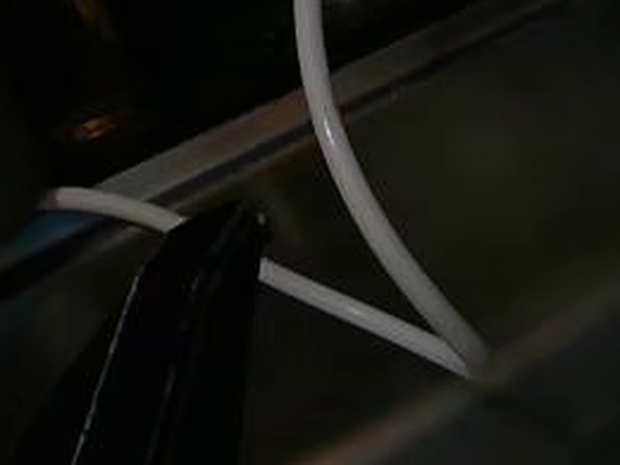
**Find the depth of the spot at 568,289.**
Looks like 53.9 centimetres.

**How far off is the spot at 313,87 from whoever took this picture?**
33.8 centimetres, roughly.

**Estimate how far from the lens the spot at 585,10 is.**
Roughly 48.7 centimetres from the viewpoint.

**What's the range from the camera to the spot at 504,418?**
I'd estimate 51.6 centimetres.

